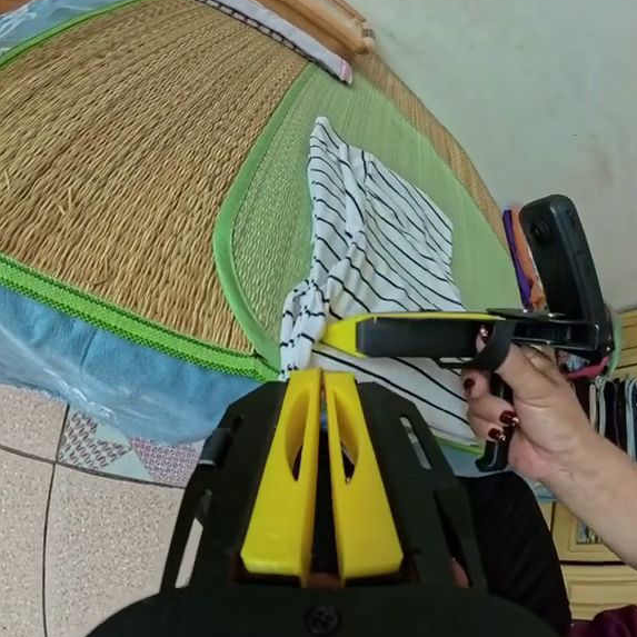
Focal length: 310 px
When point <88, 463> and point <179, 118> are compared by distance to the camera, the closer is point <179, 118>.
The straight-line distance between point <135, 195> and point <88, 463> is 88.8 cm.
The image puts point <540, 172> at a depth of 143.1 cm.
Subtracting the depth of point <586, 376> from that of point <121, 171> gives -143.1 cm.
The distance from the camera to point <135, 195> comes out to 28.7 cm.
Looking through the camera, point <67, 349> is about 22.9 cm away.
